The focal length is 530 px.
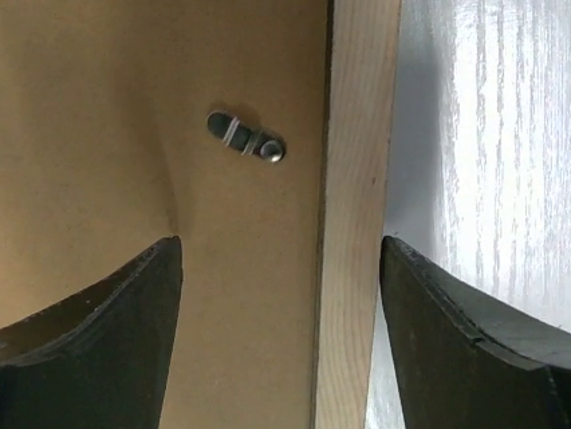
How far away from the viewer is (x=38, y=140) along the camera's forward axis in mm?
158

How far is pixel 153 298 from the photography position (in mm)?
120

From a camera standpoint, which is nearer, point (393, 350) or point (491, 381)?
point (491, 381)

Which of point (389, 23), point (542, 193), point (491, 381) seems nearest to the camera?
point (491, 381)

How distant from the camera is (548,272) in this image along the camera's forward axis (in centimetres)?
16.9

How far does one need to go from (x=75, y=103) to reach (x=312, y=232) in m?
0.08

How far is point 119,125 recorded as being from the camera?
15.4 centimetres

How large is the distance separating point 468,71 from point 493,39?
11 millimetres

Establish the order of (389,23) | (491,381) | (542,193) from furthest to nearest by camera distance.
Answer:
(542,193), (389,23), (491,381)

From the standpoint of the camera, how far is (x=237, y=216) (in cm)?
15.9

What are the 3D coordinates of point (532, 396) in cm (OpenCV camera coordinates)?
(2.9, 2.1, 6.2)

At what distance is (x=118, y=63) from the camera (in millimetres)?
148

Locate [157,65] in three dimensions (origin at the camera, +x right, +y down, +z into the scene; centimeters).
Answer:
(-3.6, -4.2, 14.7)

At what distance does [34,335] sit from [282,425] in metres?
0.12

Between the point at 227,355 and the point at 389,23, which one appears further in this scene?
the point at 227,355

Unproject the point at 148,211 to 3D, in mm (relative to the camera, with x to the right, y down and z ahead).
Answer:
(-42, -1, 162)

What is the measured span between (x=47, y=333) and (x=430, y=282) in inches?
2.85

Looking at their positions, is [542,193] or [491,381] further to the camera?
[542,193]

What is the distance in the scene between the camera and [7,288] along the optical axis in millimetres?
176

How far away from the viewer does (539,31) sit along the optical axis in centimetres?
14.1

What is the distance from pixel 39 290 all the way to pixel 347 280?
102mm

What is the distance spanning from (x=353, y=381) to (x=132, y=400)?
77 millimetres

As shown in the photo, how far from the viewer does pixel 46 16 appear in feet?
0.48
